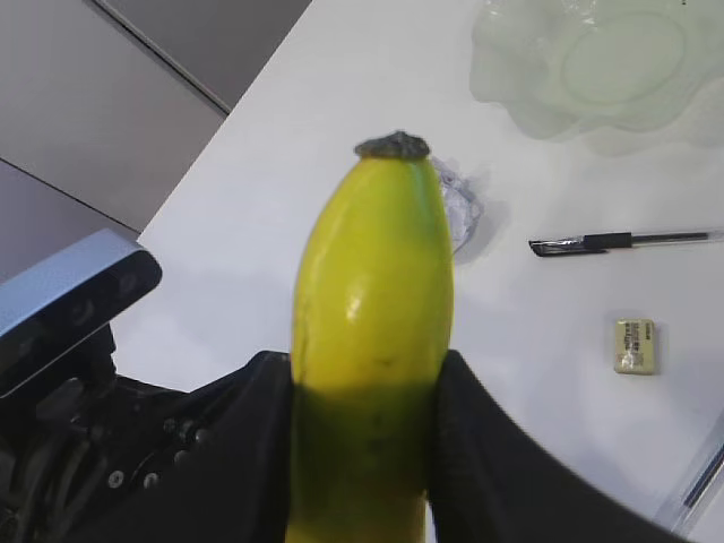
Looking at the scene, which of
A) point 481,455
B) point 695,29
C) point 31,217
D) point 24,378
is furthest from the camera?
point 31,217

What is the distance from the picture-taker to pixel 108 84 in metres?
1.09

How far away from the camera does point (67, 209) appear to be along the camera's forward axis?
48.82 inches

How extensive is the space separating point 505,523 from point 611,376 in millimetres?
327

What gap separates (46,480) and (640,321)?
12.62 inches

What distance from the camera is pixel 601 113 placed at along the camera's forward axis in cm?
43.8

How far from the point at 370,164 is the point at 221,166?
2.125 ft

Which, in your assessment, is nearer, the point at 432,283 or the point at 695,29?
the point at 432,283

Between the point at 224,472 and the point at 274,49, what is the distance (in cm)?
130.8

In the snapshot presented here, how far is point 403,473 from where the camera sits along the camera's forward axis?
99 millimetres

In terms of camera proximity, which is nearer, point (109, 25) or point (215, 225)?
point (215, 225)

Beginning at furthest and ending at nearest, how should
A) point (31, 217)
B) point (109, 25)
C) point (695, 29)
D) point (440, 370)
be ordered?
1. point (31, 217)
2. point (109, 25)
3. point (695, 29)
4. point (440, 370)

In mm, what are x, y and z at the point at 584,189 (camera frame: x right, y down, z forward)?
(165, -46, 419)

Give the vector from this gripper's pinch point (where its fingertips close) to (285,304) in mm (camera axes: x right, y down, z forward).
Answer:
(-75, 28, 418)

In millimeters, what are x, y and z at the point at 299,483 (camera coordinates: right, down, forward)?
(-12, 42, 100)

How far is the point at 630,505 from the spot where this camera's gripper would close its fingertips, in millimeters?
276

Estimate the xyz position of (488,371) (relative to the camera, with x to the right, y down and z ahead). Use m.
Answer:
(0.089, 0.087, 0.397)

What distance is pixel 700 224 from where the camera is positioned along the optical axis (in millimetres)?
363

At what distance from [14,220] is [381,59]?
0.95 meters

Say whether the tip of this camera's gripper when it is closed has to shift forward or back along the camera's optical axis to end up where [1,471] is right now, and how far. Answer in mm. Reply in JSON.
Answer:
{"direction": "forward", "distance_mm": 61}

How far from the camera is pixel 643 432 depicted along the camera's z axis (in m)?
0.33

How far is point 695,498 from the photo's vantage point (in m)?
0.30

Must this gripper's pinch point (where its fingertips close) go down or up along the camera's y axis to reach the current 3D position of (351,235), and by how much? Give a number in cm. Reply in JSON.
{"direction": "up", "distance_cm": 2.8}

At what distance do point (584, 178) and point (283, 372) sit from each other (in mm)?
375

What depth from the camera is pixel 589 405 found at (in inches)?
13.86

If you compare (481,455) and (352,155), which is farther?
(352,155)

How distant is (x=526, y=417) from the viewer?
369 mm
